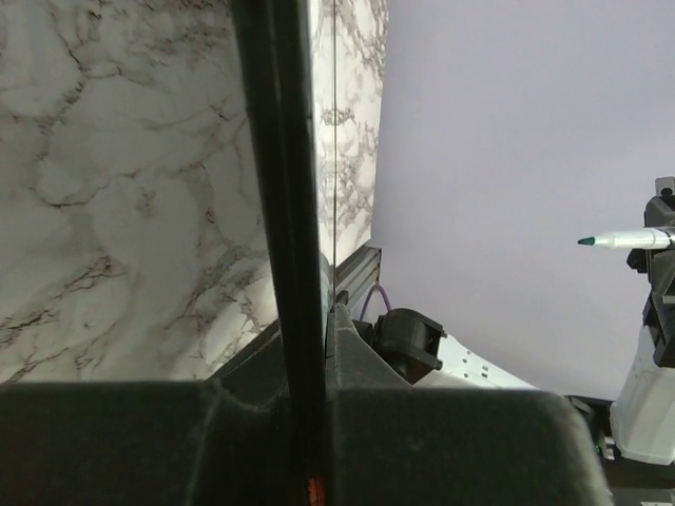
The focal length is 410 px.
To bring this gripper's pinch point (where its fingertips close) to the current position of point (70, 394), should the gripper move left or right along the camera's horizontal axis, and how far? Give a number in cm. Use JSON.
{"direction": "left", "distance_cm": 1.6}

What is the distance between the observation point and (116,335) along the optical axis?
22.1 centimetres

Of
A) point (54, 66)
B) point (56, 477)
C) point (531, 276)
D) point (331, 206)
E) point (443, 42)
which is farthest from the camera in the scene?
point (531, 276)

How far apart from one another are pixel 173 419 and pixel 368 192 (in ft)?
2.21

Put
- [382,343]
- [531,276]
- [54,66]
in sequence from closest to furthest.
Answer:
1. [54,66]
2. [382,343]
3. [531,276]

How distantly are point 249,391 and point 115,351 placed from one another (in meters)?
0.18

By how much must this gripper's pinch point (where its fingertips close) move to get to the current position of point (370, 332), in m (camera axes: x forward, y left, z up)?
(0.377, -0.045, -0.076)

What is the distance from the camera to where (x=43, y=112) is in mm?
166

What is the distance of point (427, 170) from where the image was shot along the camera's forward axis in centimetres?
73.6

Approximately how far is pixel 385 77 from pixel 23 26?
635 mm

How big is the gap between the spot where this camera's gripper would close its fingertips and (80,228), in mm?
126

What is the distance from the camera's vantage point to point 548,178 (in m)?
0.68

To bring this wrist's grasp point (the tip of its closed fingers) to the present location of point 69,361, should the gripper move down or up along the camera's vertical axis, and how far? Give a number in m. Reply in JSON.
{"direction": "down", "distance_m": 0.030}

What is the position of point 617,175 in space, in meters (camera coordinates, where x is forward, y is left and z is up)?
(0.650, -0.441, 0.131)

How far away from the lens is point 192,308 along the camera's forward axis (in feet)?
0.92

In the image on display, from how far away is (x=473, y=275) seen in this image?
76.7cm

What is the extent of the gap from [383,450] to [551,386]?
34.62 inches

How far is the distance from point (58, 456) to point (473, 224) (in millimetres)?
758

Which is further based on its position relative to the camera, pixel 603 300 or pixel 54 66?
pixel 603 300

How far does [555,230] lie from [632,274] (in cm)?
14.5

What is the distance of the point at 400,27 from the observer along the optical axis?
685mm

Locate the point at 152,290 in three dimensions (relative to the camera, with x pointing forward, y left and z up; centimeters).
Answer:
(24.2, 11.1, -1.9)

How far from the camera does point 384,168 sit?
758 millimetres

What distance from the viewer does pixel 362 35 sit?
0.54 meters

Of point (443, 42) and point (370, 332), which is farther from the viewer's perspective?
point (443, 42)

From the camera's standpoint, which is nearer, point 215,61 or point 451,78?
point 215,61

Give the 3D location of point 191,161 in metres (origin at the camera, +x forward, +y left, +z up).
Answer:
(0.257, 0.093, 0.060)
